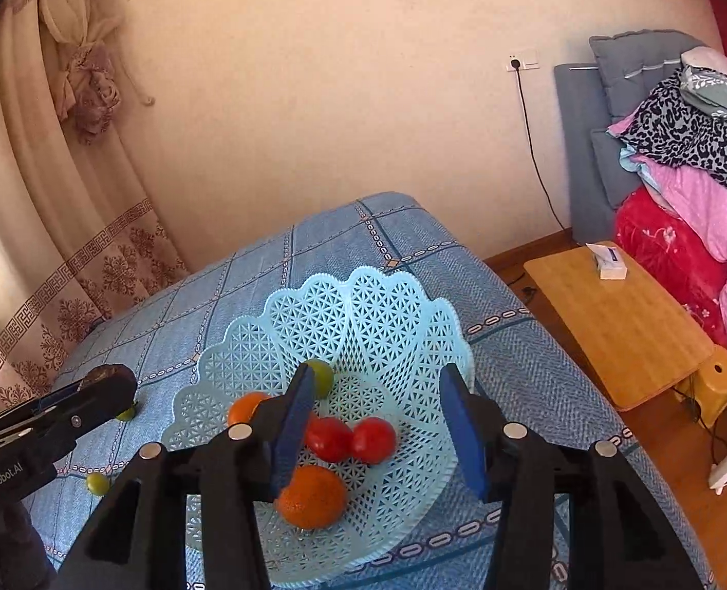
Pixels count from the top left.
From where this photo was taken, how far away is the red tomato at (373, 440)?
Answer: Estimated at 15.8 cm.
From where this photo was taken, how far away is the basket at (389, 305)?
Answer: Estimated at 22.1 cm.
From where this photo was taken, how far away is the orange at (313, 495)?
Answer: Estimated at 13.5 cm.
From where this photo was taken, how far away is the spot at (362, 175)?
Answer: Estimated at 110.8 cm.
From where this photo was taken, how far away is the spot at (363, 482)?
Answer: Estimated at 16.1 cm.
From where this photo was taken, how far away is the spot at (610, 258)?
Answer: Estimated at 73.9 cm.
